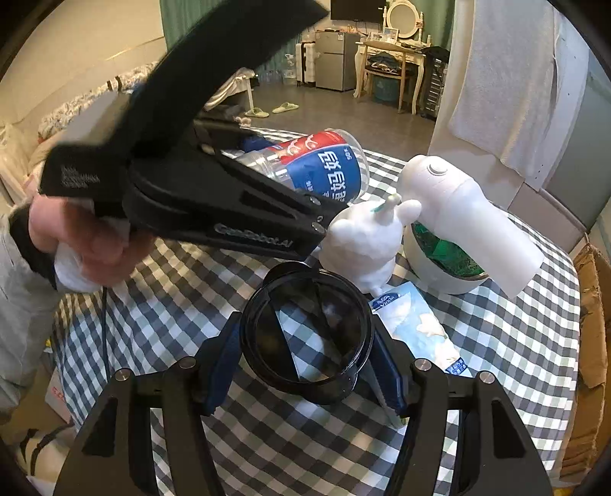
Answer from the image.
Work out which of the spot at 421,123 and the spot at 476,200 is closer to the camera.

That would be the spot at 476,200.

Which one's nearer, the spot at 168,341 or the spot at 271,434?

Should be the spot at 271,434.

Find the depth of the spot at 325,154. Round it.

13 cm, roughly.

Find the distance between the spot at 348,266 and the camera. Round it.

It's roughly 13 cm from the lens.

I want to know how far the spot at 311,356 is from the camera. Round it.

That's 13 cm.

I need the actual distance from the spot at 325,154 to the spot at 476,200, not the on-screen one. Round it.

It's about 9 cm.

